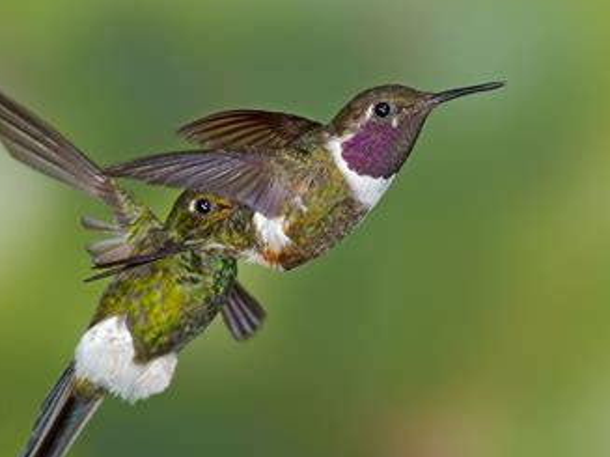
Question: Quick one: depth of the male hummingbird with purple throat seen at 299,165?
Answer: 17.3 in.

Question: Please verify whether the lens is less than 40 in from the hummingbird seen at 109,349. Answer yes or no.
Answer: Yes.

Question: Please give distance of the surface at 284,211 from the hummingbird seen at 109,349.
Answer: 2.4 in.

Question: Quick sanity check: the surface at 133,304 more than 10 in out from the camera? Answer yes or no.
Answer: Yes.

Question: Compute the depth of the surface at 148,327 in camera coordinates.
Answer: 18.8 in.

